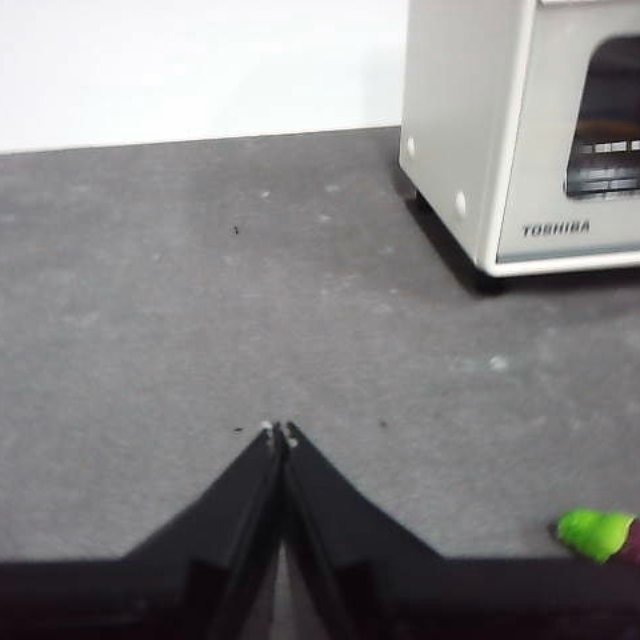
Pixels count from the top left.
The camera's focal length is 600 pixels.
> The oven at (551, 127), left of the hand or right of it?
right
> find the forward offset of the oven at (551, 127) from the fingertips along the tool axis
242 millimeters
